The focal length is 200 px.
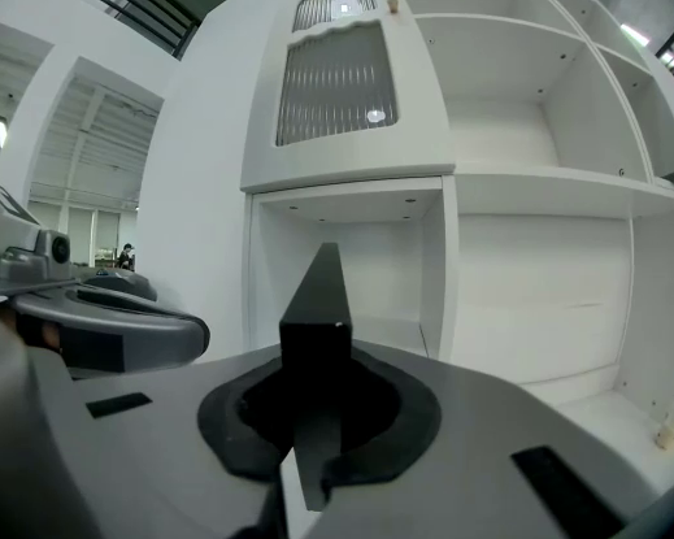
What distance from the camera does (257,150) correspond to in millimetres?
253

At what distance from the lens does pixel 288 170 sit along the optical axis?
23.9cm

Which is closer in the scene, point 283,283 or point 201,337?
point 201,337

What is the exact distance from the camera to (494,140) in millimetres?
341

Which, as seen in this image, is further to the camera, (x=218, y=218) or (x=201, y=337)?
(x=218, y=218)

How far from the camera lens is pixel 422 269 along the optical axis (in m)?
0.414

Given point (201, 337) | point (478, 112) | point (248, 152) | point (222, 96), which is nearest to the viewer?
point (201, 337)

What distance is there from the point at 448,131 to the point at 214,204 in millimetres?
760

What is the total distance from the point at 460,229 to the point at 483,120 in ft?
0.965

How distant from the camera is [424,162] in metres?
0.186

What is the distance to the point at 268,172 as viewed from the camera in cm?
24.9

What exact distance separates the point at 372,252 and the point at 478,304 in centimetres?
28.0

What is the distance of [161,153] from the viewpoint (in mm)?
812

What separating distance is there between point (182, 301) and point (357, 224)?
2.755 ft

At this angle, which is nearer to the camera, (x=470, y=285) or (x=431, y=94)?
(x=431, y=94)

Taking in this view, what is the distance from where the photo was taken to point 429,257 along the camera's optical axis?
1.067 ft

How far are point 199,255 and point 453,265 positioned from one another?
83.7cm

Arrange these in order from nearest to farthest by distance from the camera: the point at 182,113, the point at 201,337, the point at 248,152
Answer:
1. the point at 201,337
2. the point at 248,152
3. the point at 182,113

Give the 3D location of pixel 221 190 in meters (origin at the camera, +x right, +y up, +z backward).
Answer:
(-0.433, 0.286, -0.626)

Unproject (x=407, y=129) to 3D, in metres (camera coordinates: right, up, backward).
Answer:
(0.084, 0.161, -0.188)

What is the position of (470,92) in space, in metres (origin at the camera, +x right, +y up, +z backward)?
(0.348, 0.430, -0.320)

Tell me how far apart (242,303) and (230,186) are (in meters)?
0.523

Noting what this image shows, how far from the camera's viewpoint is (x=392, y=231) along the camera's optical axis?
444 millimetres
